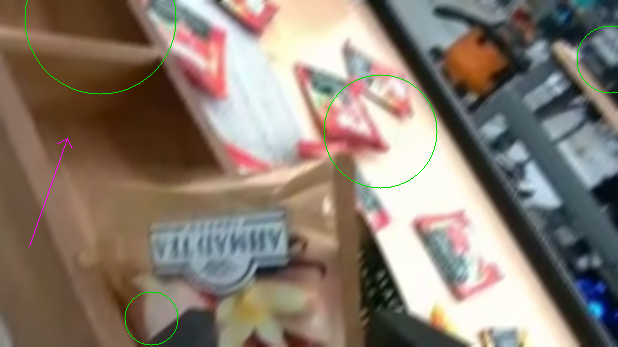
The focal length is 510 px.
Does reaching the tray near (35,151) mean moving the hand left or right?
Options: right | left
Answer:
left
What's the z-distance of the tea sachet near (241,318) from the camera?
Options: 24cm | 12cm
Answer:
12cm
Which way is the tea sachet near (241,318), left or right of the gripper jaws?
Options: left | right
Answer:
left
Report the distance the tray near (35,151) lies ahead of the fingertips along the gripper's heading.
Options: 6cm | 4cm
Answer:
4cm
